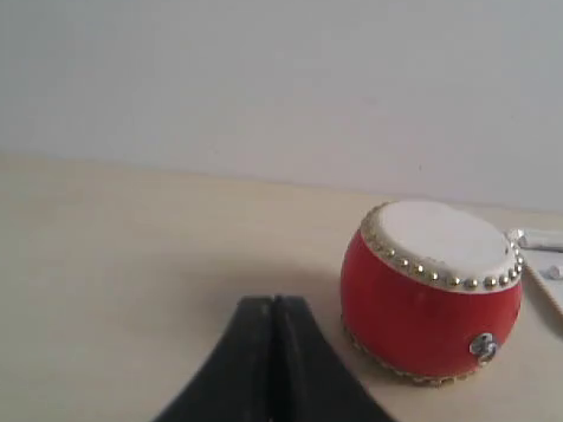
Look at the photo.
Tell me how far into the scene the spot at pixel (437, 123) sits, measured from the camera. Around 66.5 centimeters.
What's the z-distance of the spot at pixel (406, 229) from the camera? About 43.4 centimeters.
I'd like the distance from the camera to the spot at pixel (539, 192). I'd estimate 71.3 centimeters.
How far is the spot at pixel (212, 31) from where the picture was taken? I'd say 61.3 centimeters.
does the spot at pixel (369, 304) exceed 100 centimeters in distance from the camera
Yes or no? no
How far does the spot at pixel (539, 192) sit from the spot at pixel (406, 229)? Estimated: 35.7 centimeters.
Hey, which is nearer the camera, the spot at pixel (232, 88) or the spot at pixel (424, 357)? Closer: the spot at pixel (424, 357)
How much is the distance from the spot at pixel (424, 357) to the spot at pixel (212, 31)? 39.1 centimeters or so.
